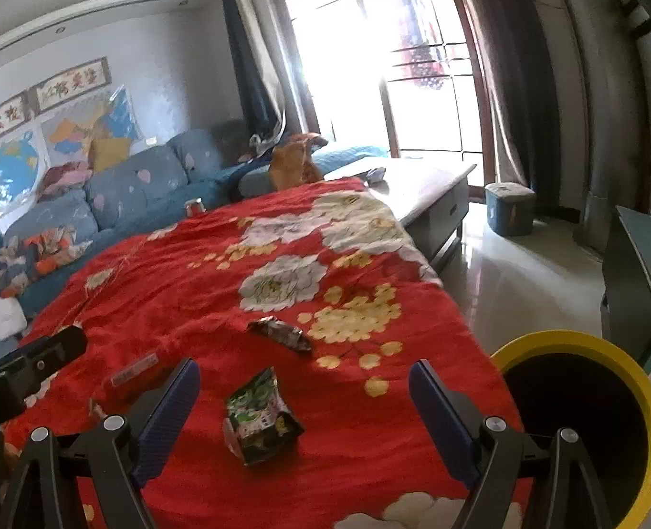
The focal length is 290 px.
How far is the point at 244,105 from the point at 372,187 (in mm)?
2011

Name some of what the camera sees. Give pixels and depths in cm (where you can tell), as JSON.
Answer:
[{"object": "green snack packet", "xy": [259, 420], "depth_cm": 17.8}, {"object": "red flowered cloth", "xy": [192, 276], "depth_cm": 40.7}, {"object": "darker wrapper", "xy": [281, 332], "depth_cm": 25.5}, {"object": "yellow-rimmed bin", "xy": [593, 400]}]

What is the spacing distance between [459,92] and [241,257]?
2.173 metres

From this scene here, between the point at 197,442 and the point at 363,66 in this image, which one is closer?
the point at 197,442

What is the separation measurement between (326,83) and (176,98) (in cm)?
163.9

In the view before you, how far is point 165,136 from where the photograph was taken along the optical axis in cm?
256.0

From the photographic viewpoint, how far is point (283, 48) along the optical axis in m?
2.226

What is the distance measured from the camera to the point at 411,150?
2286 mm

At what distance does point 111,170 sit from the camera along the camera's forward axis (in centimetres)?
202.6

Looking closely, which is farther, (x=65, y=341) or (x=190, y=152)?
(x=190, y=152)

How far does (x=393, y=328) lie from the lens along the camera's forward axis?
250 millimetres

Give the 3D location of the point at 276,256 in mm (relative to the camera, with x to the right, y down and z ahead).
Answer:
(-69, -11, 411)

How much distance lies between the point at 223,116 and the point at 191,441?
3538 millimetres

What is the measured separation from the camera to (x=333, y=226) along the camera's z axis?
1.491 feet

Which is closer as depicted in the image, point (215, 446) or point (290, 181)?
point (215, 446)

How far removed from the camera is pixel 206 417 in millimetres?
199

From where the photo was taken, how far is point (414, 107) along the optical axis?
2.054 m

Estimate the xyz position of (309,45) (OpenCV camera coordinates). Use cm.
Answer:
(-10.5, -208.4, 220.3)
